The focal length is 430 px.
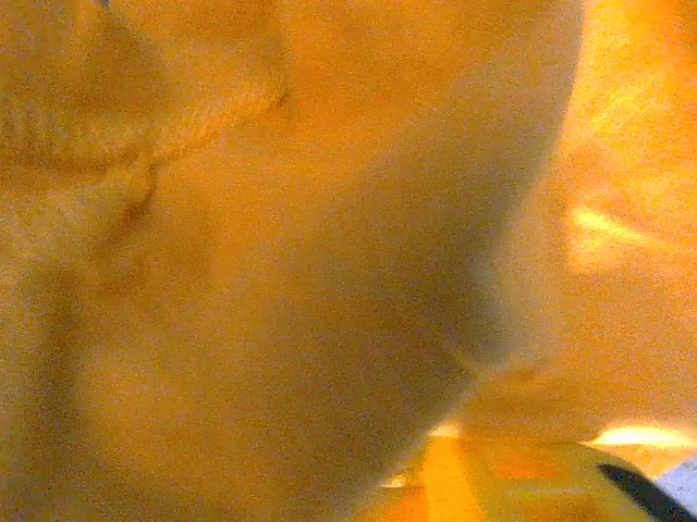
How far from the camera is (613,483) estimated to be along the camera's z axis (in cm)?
5.9

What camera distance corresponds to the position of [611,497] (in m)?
0.057

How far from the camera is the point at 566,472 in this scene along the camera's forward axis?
0.206ft

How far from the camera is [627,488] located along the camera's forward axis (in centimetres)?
5.8

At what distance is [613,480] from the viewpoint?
5.9cm

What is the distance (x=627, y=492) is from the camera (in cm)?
5.7
